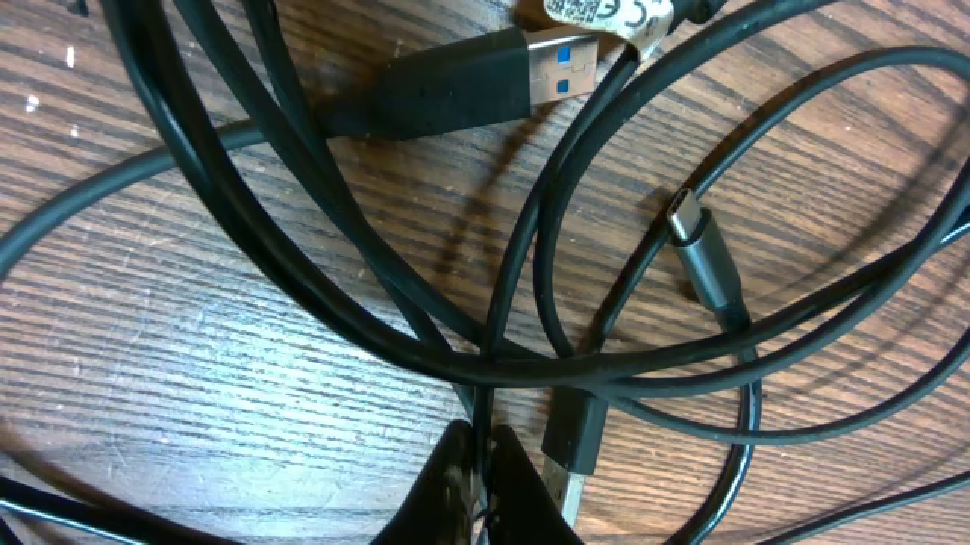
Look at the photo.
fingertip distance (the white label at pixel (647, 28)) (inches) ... 3
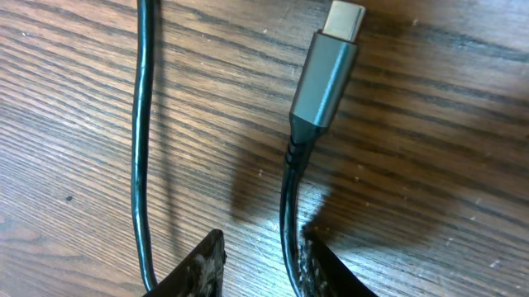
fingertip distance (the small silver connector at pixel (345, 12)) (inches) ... 3
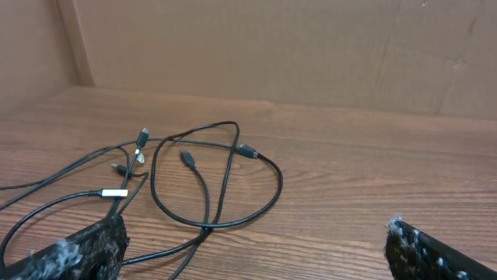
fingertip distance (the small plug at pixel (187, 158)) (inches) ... 13
